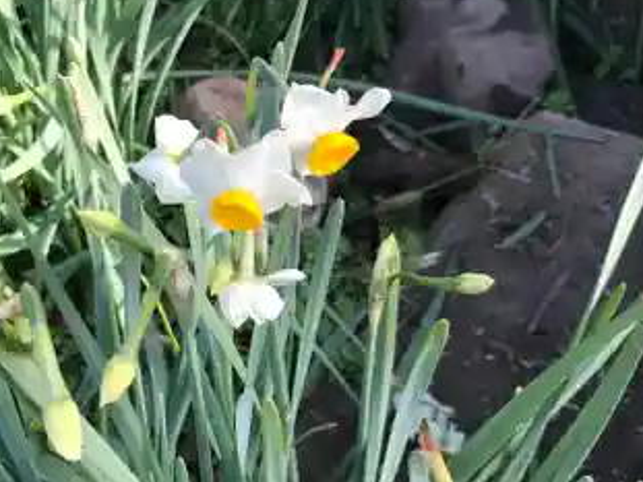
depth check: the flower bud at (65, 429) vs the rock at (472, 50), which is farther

I think the rock.

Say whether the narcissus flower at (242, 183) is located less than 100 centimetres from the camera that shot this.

yes

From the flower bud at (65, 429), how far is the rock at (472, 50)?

Best guess: 53.2 centimetres.

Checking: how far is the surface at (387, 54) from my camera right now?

The camera is 98.5 centimetres from the surface at (387, 54).

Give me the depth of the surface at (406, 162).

It's 90.9 centimetres away.

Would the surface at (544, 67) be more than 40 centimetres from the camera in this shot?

yes

